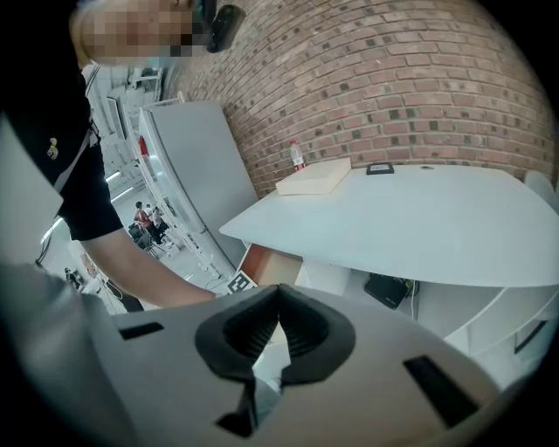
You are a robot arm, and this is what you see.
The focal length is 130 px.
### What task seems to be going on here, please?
Opening or closing a drawer.

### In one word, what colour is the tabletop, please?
White

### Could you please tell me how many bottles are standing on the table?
There is one bottle on the table.

### How far from the camera would you say the flat box near (x=314, y=177) is? Answer in cm. Roughly is fine. Use a full sentence.
The flat box near (x=314, y=177) lies at roughly 46 cm from the camera.

